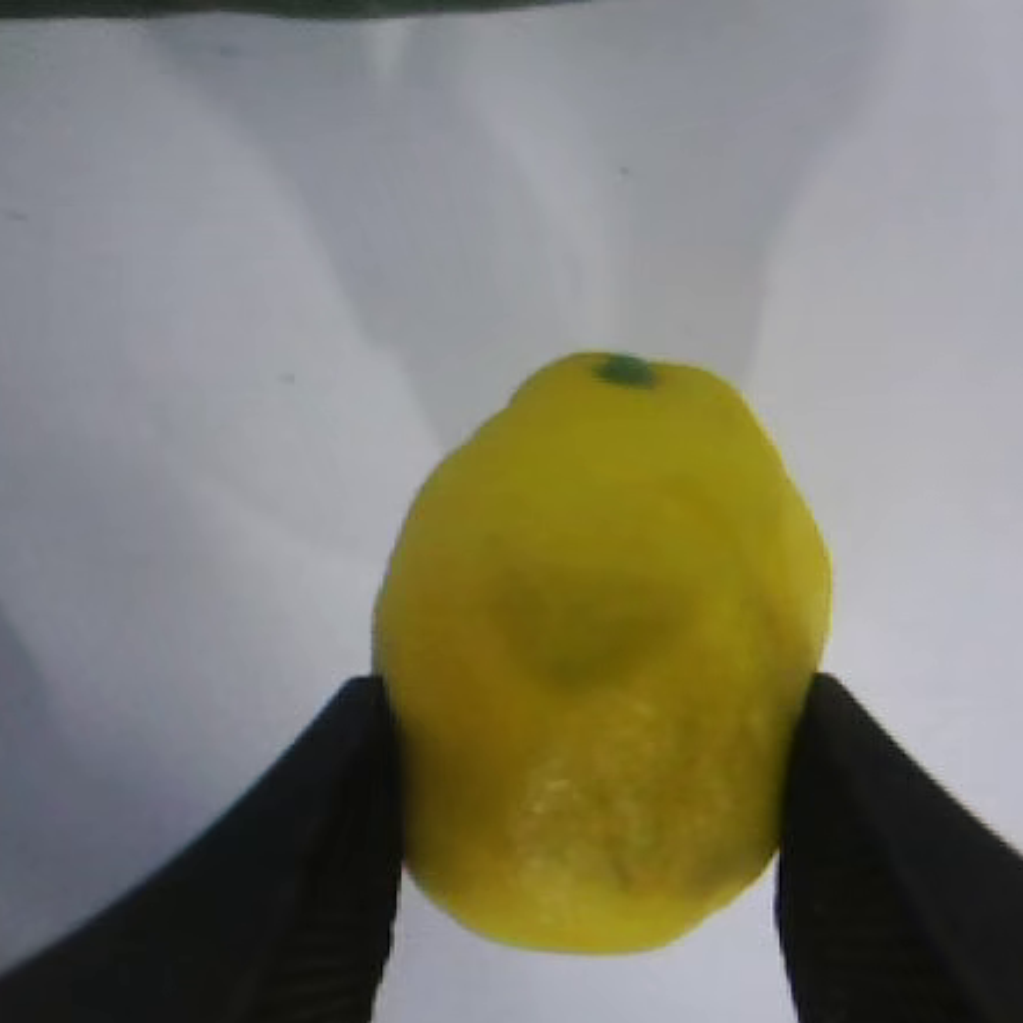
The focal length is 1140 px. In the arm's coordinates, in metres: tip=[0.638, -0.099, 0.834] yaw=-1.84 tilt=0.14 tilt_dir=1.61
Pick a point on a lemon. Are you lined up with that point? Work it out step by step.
Lemon: at (597, 662)
Where the gripper would land: (586, 753)
Gap right in the picture ≈ 0.003 m
Gap up in the picture ≈ 0.019 m
Picture right, in the arm's axes = (cos(yaw), sin(yaw)) = (cos(-1.84), sin(-1.84)) = (-0.266, -0.964)
Picture up, in the arm's axes = (-sin(yaw), cos(yaw)) = (0.964, -0.266)
Move = gap right · picture right + gap up · picture up = 0.003 · (-0.266, -0.964) + 0.019 · (0.964, -0.266) = (0.018, -0.008) m
New position = tip + move = (0.638, -0.099) + (0.018, -0.008) = (0.656, -0.107) m
Distance to move = √(0.018² + (-0.008)²) = 0.01970 m
Lined up (within 0.02 m)? 0.01970 < 0.02, so yes
